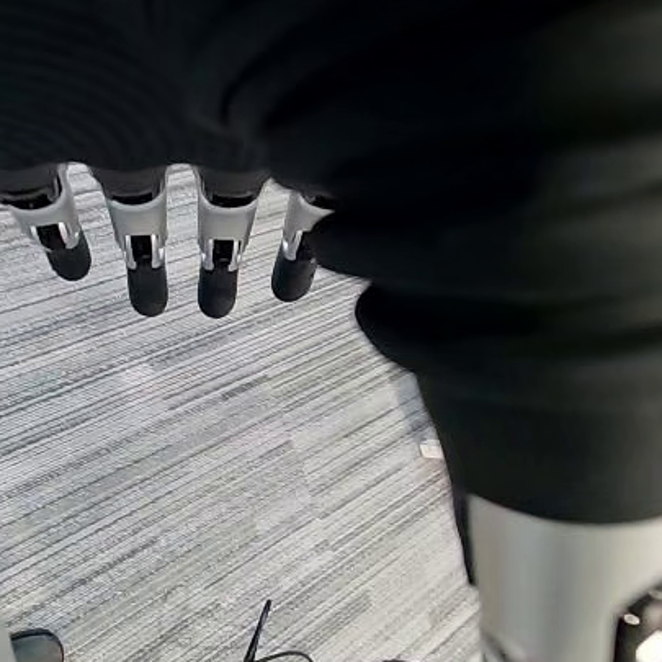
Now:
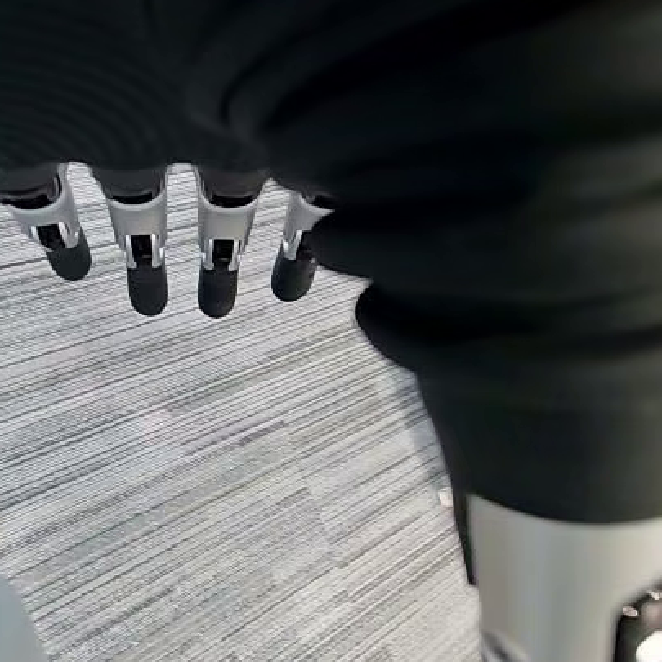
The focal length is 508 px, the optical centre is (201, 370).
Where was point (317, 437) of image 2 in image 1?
[301, 391]
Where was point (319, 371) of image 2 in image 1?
[304, 325]
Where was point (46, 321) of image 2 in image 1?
[21, 272]
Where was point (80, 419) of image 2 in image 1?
[59, 373]
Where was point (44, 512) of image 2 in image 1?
[25, 467]
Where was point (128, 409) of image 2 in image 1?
[108, 363]
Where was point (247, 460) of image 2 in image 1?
[230, 414]
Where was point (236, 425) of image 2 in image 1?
[219, 380]
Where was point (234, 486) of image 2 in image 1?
[217, 440]
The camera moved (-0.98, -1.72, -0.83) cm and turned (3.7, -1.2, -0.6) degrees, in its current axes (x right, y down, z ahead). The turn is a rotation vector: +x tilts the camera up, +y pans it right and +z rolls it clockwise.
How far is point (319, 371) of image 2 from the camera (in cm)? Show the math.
Match in image 1: (304, 325)
Lens distortion: small
Corrected for the turn = (304, 325) rotated by (-3.7, 1.2, 0.6) degrees = (315, 359)
Shift in y = 359 - 371 = -12 px
Pixels from centre = 359 - 370 = -11 px
Depth = (focal length * move down - pixels from centre * move ahead) / shift = (508 * (-1.72) - (-11) * (-0.83)) / (-12) = (-873.76 - 9.13) / (-12) = -882.89 / (-12) = 73.6 cm
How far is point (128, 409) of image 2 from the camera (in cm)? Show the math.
Match in image 1: (108, 363)
Lens distortion: small
Corrected for the turn = (108, 363) rotated by (-3.7, 1.2, 0.6) degrees = (119, 395)
Shift in y = 395 - 409 = -14 px
Pixels from centre = 395 - 370 = 25 px
Depth = (focal length * move down - pixels from centre * move ahead) / shift = (508 * (-1.72) - 25 * (-0.83)) / (-14) = (-873.76 - (-20.75)) / (-14) = -853.01 / (-14) = 60.9 cm
